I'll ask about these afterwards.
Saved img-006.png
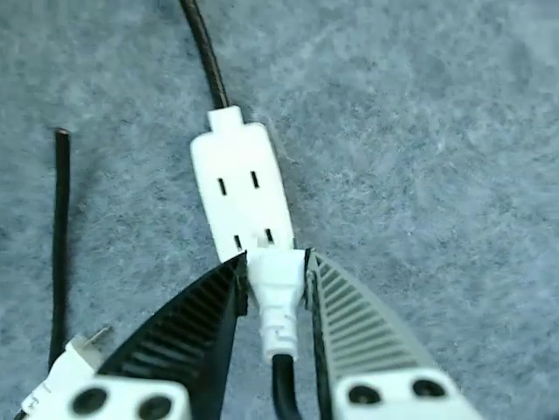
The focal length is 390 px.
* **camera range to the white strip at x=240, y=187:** 14.6 cm.
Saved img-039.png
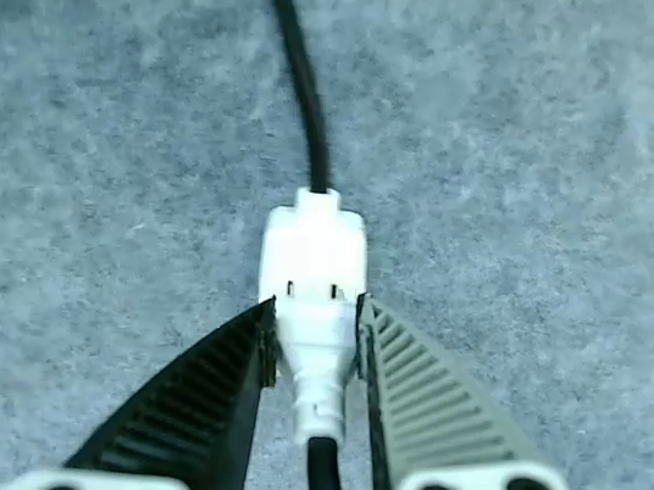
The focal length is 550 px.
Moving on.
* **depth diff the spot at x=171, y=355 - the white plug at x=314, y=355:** 6.3 cm.
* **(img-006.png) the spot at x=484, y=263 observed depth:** 16.8 cm.
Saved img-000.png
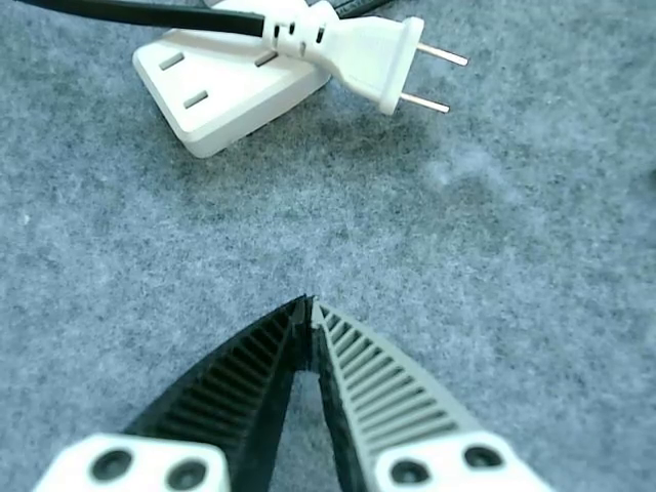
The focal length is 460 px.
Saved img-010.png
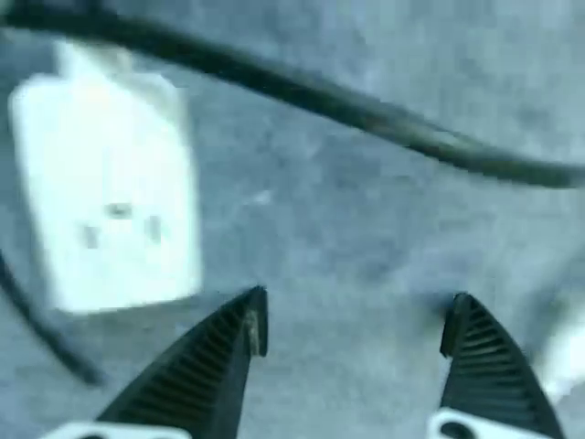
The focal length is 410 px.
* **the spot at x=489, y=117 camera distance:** 10.7 cm.
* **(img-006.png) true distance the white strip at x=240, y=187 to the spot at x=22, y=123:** 9.4 cm.
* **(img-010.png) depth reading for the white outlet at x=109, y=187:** 10.7 cm.
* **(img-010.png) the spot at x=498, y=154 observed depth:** 11.0 cm.
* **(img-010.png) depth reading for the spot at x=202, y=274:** 11.5 cm.
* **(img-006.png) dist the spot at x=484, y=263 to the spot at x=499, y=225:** 1.8 cm.
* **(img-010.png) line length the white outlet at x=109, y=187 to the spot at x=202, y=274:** 3.3 cm.
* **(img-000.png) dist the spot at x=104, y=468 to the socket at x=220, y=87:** 9.3 cm.
